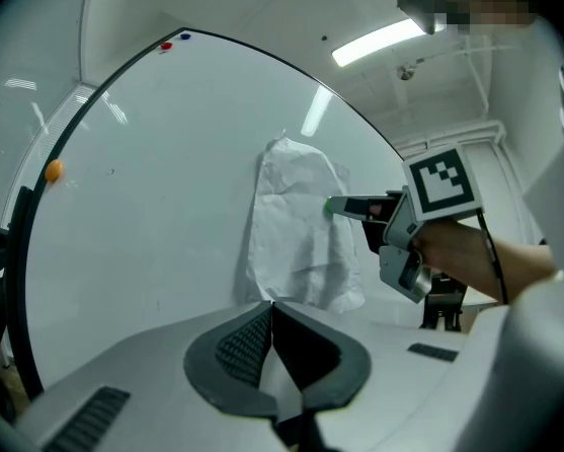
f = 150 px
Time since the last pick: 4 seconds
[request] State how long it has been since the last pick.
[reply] It has been 4 seconds since the last pick.
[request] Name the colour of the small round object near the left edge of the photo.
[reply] It is orange.
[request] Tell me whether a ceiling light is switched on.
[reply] Yes, a ceiling light is switched on.
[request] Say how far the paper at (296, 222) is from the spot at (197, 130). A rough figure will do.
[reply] 20 centimeters
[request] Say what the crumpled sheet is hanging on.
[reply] On the whiteboard.
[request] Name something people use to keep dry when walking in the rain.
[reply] An umbrella.
